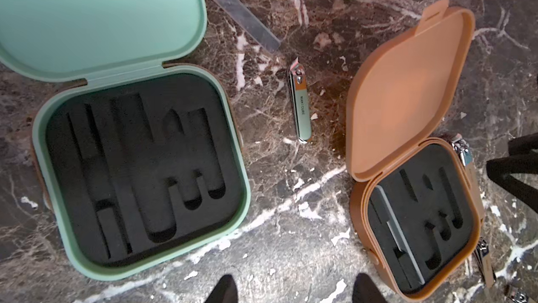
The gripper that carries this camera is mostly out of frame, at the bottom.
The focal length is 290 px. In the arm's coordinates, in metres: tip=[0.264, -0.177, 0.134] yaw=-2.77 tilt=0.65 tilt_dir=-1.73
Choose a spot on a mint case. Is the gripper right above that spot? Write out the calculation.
Mint case: at (142, 171)
Where the gripper would land: (238, 221)
Offset right in the image ≈ -0.058 m
Offset up in the image ≈ 0.031 m
Image right, in the arm's axes = (cos(yaw), sin(yaw)) = (cos(-2.77), sin(-2.77)) = (-0.932, -0.363)
Image up, in the arm's axes = (-sin(yaw), cos(yaw)) = (0.363, -0.932)
Move = offset right × image right + offset up × image up = -0.058 × (-0.932, -0.363) + 0.031 × (0.363, -0.932) = (0.065, -0.008) m
Goal = tip + move = (0.264, -0.177) + (0.065, -0.008) = (0.329, -0.185) m
Length of the move = √(0.065² + (-0.008)²) = 0.065 m
Lined up (within 0.02 m)? 0.065 ≥ 0.02, so no
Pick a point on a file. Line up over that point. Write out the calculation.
File: at (242, 12)
Where the gripper would land: (238, 221)
Offset right in the image ≈ 0.005 m
Offset up in the image ≈ 0.140 m
Image right, in the arm's axes = (cos(yaw), sin(yaw)) = (cos(-2.77), sin(-2.77)) = (-0.932, -0.363)
Image up, in the arm's axes = (-sin(yaw), cos(yaw)) = (0.363, -0.932)
Move = offset right × image right + offset up × image up = 0.005 × (-0.932, -0.363) + 0.140 × (0.363, -0.932) = (0.046, -0.132) m
Goal = tip + move = (0.264, -0.177) + (0.046, -0.132) = (0.310, -0.309) m
Length of the move = √(0.046² + (-0.132)²) = 0.140 m
Already lined up (within 0.02 m)? 0.140 ≥ 0.02, so no
